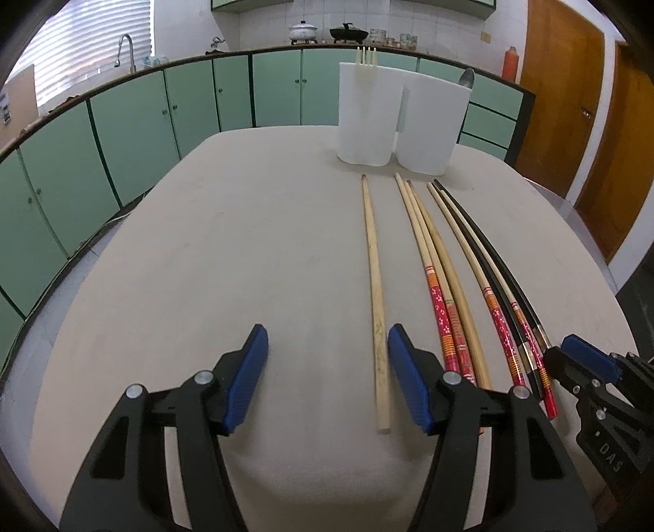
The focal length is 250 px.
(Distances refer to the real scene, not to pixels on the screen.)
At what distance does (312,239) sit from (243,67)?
2.135 metres

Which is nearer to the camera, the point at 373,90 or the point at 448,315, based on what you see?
the point at 448,315

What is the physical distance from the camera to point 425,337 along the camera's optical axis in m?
0.130

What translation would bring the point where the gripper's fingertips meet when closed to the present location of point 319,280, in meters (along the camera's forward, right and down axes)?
(0.026, -0.006, -0.027)

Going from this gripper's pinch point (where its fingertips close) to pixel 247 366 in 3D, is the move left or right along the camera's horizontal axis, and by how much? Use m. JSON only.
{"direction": "left", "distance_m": 0.030}

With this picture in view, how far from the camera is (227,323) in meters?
0.133

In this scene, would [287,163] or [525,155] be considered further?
[525,155]

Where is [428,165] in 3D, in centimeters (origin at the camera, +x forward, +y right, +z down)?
(26.9, 12.2, -12.3)

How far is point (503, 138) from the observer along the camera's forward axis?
124.7cm

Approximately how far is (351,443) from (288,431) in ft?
0.094

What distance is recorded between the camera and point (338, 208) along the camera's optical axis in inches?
8.42

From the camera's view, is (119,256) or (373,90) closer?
(119,256)

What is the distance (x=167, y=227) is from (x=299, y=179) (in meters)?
0.140

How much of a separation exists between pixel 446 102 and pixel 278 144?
0.767 feet

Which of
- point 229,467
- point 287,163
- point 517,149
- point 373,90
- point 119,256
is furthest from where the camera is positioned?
point 517,149

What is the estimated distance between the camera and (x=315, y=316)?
13.9 cm

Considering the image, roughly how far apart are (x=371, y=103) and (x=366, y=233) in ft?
0.491

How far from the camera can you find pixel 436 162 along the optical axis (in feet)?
0.867

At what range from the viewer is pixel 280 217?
0.659 feet

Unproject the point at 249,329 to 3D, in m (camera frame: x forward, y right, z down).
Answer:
(0.131, -0.044, 0.034)

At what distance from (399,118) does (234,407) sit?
295mm

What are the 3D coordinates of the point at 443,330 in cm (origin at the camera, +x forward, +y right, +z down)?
(12.8, 6.5, 3.5)

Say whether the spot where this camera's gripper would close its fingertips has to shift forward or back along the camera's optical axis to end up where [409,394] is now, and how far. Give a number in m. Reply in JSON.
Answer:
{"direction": "back", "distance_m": 0.048}

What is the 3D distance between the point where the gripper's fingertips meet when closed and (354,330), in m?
0.015

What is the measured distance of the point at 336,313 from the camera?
0.462 ft

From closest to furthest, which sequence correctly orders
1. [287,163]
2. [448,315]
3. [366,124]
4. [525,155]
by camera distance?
[448,315] → [366,124] → [287,163] → [525,155]

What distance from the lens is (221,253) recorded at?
171 mm
